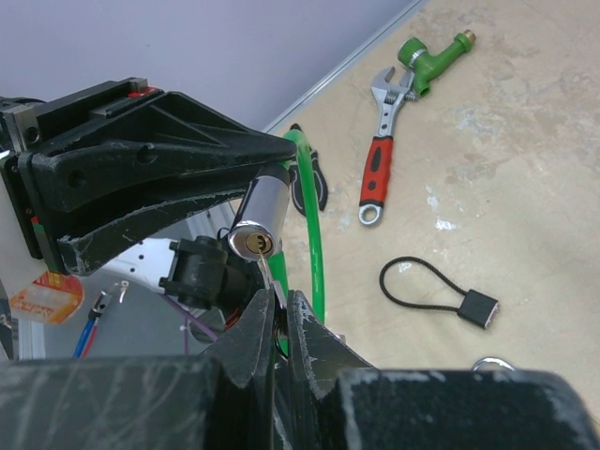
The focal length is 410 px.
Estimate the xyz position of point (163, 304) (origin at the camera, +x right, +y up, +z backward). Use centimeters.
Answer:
(-23.4, -13.6, -68.7)

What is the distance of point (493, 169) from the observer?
1.653ft

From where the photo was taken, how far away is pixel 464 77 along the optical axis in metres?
0.57

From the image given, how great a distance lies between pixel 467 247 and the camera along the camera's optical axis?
48.5cm

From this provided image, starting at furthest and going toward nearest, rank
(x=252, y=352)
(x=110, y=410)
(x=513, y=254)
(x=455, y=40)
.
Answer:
(x=455, y=40) > (x=513, y=254) > (x=252, y=352) > (x=110, y=410)

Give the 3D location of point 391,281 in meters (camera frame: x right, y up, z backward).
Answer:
(0.115, -0.072, -0.516)

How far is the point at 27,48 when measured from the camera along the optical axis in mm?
522

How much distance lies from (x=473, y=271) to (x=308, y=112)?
1.236ft

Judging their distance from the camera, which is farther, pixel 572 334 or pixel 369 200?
pixel 369 200

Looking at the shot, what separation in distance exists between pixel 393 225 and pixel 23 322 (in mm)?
844

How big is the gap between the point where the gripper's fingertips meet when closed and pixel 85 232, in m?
0.10

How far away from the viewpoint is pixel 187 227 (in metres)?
0.72

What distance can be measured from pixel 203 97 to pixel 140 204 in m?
0.54

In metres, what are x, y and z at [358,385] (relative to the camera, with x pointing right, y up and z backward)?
(0.005, -0.013, -0.032)

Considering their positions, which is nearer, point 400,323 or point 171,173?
point 171,173

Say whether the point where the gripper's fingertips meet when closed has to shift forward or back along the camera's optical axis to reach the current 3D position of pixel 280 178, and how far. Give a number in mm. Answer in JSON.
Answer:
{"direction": "forward", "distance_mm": 53}

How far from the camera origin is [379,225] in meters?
0.55

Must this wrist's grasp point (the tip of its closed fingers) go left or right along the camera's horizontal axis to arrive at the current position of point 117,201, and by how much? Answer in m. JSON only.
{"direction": "left", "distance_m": 0.079}

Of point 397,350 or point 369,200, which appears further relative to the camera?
point 369,200

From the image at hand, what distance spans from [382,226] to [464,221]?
103mm

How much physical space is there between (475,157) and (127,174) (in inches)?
18.03

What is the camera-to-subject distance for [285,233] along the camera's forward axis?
2.044ft

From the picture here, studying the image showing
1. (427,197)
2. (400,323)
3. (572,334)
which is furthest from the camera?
(427,197)

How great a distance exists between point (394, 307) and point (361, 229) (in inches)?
4.64

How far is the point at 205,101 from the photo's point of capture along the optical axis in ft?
2.27

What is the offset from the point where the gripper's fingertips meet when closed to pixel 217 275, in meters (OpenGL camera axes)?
(-0.098, -0.035, -0.366)

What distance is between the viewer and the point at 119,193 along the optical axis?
18.6cm
